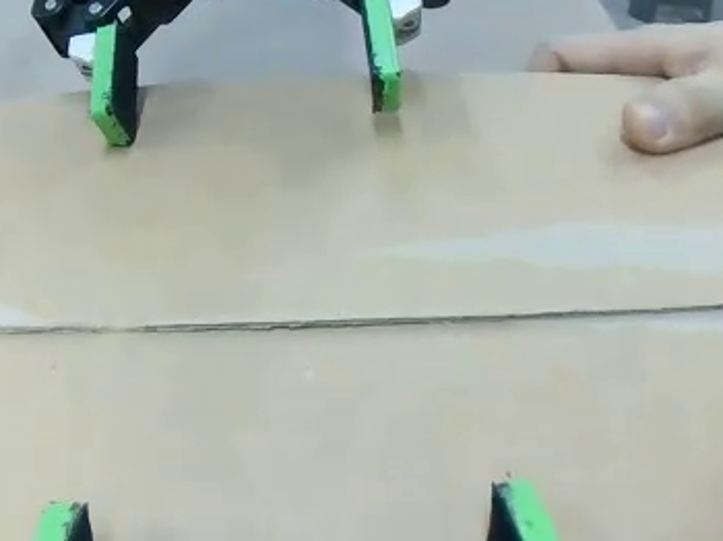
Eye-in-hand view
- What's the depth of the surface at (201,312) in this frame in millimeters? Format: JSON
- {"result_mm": 199}
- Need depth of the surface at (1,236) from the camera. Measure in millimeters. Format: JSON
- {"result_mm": 218}
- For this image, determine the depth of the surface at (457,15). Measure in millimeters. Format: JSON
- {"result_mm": 525}
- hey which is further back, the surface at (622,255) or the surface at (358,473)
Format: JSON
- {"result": "surface at (622,255)"}
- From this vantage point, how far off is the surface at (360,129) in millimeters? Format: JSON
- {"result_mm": 256}
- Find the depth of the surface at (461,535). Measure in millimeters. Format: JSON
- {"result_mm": 145}
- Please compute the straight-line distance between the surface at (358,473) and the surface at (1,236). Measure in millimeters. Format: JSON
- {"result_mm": 137}
